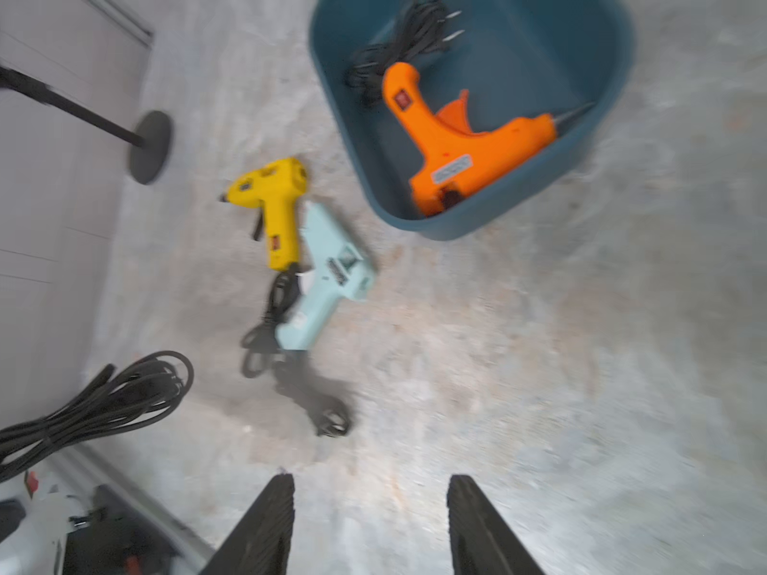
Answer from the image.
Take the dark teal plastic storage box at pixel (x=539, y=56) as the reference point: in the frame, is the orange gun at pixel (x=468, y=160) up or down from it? Down.
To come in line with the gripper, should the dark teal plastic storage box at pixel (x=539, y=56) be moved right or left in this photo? Left.
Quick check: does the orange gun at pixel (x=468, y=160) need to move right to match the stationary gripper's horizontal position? No.
